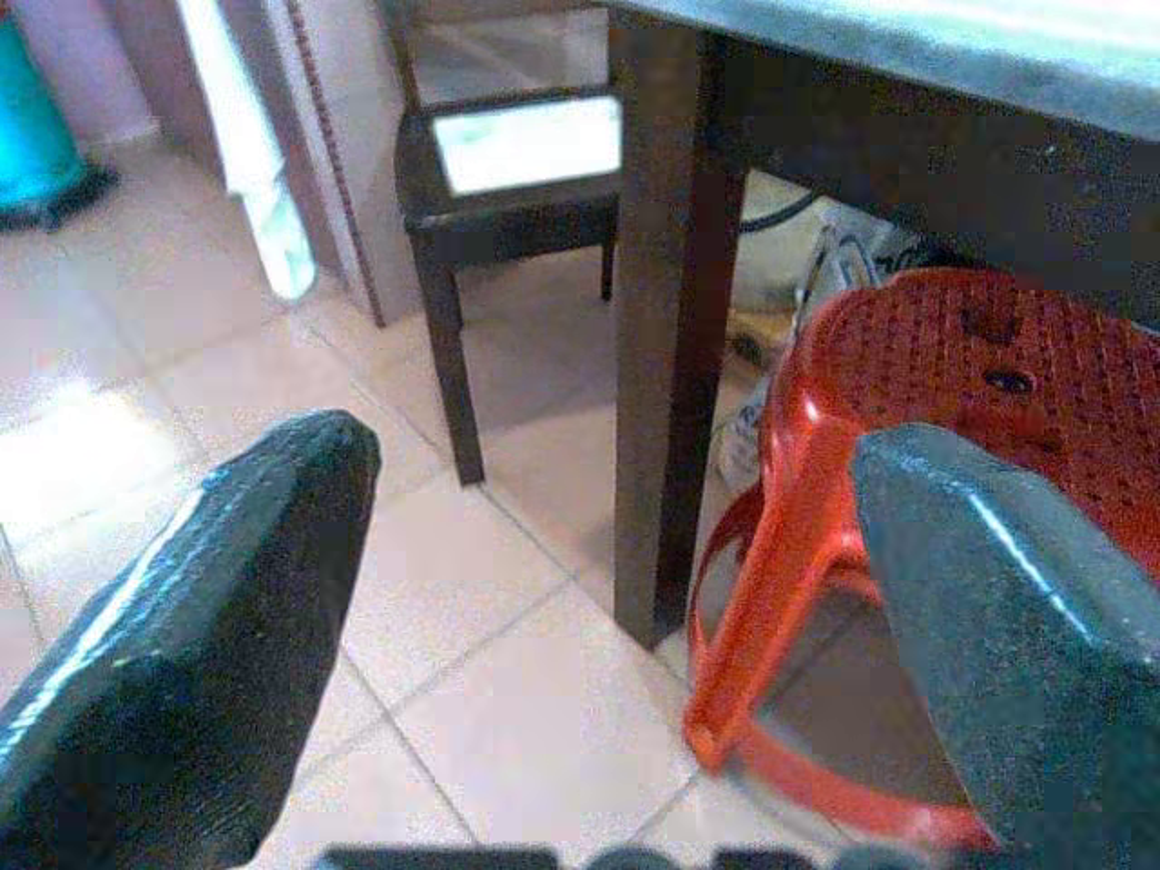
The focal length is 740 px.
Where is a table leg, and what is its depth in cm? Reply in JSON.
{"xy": [682, 191], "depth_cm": 44.9}
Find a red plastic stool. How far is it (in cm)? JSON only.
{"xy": [1048, 381], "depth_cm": 50.0}
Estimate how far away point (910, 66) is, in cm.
28.5
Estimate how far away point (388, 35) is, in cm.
98.8
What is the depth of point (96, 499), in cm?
106.4
